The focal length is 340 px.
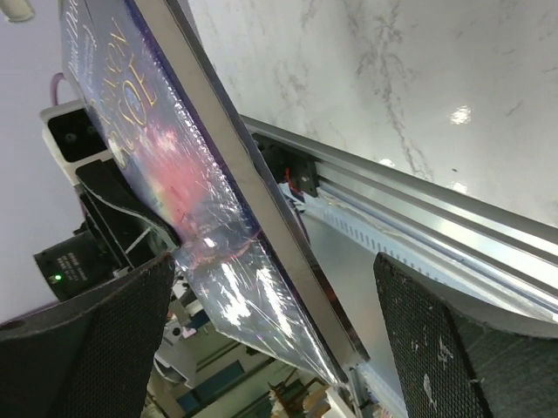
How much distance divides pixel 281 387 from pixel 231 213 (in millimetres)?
5567

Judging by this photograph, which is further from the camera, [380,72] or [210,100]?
[380,72]

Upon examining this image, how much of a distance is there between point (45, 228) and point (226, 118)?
764mm

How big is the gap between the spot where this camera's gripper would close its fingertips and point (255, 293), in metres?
0.02

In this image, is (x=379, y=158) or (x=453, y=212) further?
(x=379, y=158)

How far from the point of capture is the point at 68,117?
0.27 meters

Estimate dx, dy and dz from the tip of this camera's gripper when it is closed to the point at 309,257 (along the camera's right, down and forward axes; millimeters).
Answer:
(14, -3, -19)

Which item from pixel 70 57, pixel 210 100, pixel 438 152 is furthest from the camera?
pixel 438 152

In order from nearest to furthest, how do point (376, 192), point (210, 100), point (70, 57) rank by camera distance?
point (210, 100) → point (70, 57) → point (376, 192)

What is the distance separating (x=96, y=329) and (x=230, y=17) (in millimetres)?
534

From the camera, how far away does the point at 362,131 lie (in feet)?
1.19

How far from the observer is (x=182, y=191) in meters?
0.16

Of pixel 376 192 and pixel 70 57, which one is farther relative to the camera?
pixel 376 192

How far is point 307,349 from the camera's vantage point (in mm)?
143

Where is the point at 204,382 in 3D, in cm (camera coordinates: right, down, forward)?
(-119.6, 284.3, 555.6)

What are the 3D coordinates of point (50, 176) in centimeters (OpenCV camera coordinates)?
(-46.2, -6.8, 68.6)

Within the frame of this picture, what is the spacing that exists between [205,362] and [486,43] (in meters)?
6.09

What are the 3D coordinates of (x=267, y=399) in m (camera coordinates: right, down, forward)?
(-0.157, 2.968, 5.294)

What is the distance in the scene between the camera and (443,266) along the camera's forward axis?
1.128 feet

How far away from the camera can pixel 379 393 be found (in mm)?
704

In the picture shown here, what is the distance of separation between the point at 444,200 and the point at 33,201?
0.75m

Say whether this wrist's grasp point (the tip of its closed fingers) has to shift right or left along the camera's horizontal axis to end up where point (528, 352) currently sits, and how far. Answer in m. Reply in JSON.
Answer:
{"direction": "right", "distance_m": 0.045}

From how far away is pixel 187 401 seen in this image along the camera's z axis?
550.1 cm

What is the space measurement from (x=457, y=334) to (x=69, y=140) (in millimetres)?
302

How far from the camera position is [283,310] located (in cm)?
13.9

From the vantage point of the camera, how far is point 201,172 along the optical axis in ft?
0.44

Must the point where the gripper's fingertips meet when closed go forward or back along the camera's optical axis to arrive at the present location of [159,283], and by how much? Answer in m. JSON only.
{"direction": "back", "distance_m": 0.021}
